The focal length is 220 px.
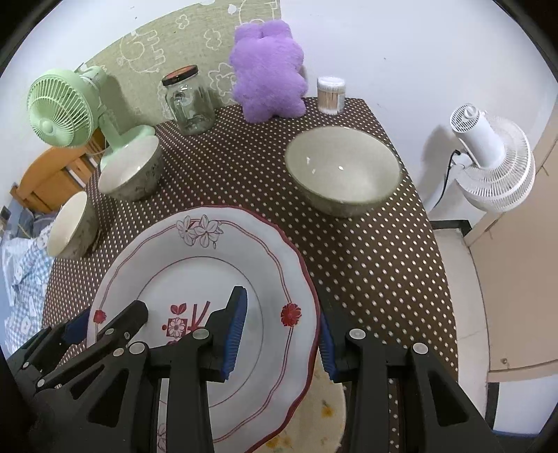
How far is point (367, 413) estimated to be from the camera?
0.040m

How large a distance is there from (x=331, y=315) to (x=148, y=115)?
0.611 meters

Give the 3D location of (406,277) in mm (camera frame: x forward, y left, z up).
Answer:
(205, -143, -44)

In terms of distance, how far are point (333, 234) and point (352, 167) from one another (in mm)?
89

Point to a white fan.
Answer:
(492, 164)

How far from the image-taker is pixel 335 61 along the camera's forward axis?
33.7cm

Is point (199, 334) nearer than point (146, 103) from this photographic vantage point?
Yes

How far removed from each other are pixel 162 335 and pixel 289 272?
0.104 metres

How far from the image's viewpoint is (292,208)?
263mm

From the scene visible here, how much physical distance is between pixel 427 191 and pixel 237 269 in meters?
0.870

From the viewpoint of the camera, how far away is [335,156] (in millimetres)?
247

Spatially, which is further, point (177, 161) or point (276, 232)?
point (177, 161)

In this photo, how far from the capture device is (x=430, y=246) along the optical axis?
218mm

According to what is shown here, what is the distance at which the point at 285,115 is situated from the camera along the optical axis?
1.174 ft

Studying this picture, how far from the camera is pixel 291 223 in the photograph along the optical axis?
0.252 m

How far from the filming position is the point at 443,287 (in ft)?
0.629

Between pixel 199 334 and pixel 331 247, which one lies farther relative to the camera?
pixel 331 247

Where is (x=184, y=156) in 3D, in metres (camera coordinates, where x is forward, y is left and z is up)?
(0.346, 0.169, 0.149)
